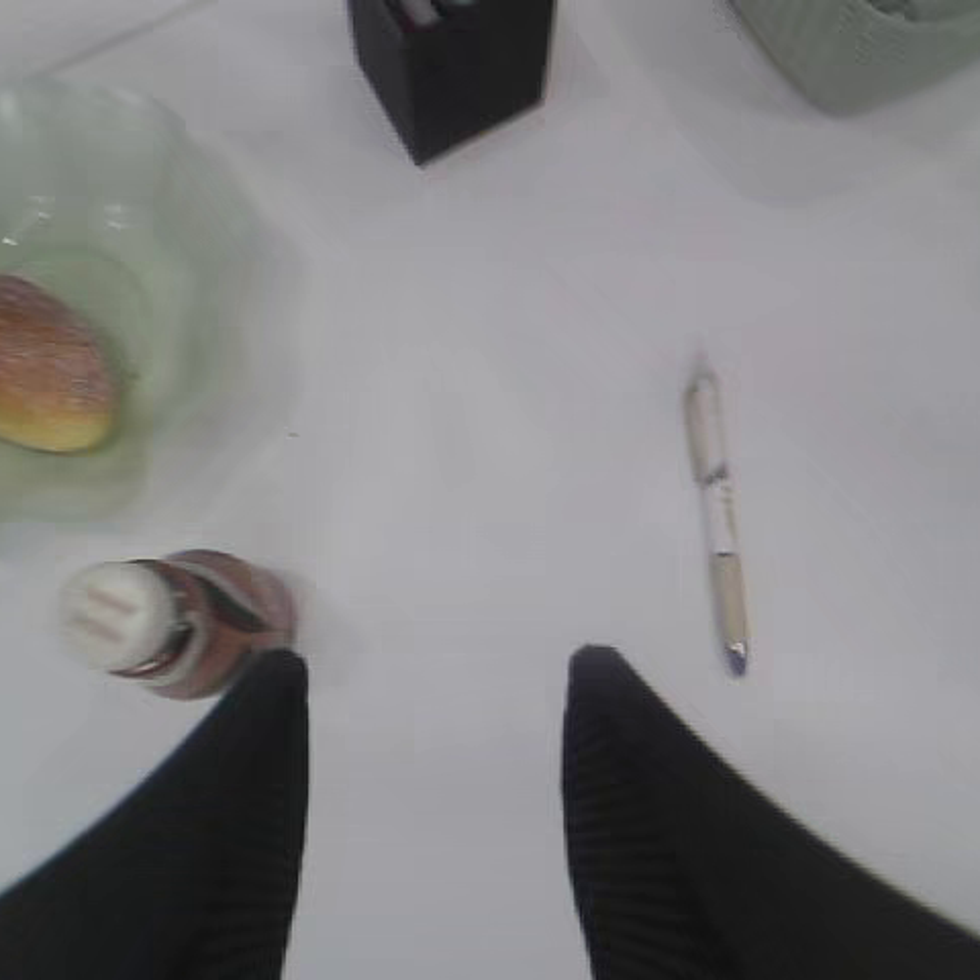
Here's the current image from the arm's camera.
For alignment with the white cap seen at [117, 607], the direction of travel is left.
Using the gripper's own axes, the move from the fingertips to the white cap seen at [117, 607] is 9.1 cm left, 7.5 cm down and 16.0 cm forward.
